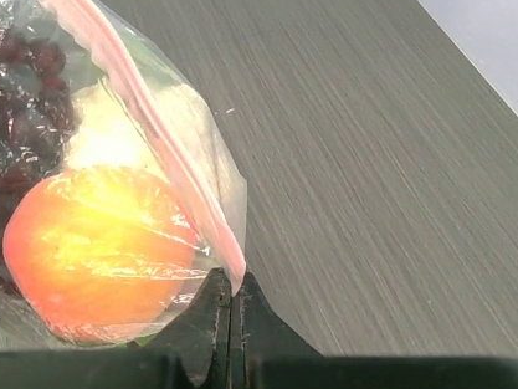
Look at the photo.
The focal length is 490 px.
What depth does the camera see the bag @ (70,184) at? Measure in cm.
Roughly 18.5cm
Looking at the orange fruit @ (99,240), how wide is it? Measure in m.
Roughly 0.068m
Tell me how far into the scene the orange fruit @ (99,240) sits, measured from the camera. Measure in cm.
Roughly 17.6cm
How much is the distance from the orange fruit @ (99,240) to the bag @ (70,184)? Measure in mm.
Roughly 27mm
